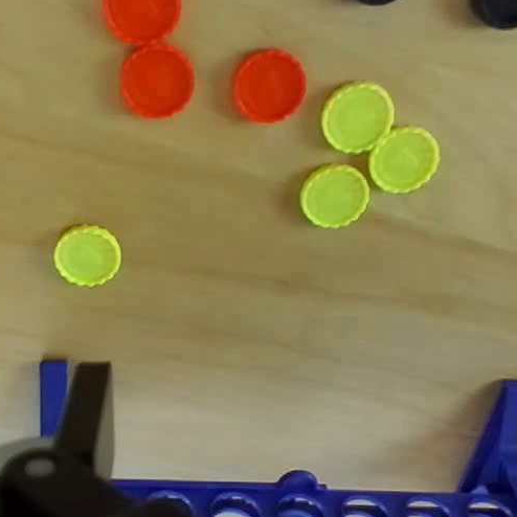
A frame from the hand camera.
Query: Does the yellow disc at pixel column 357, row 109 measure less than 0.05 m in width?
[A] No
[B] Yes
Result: B
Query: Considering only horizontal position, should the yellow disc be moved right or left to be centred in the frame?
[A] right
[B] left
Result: B
